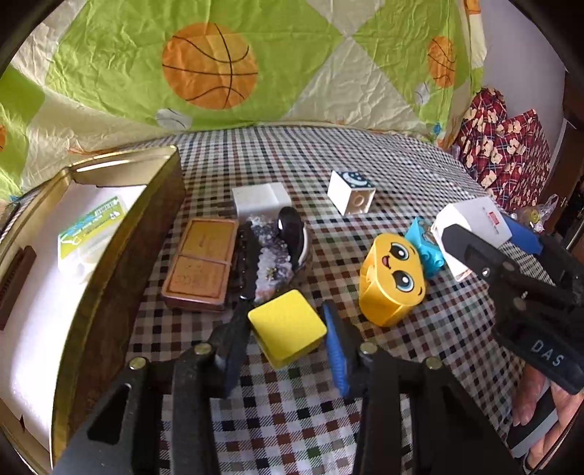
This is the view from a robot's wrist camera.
The width of the yellow block at 288,329 is 3.1cm.
Of the two, the yellow block at 288,329 and the green label, the one nearest the camera is the yellow block.
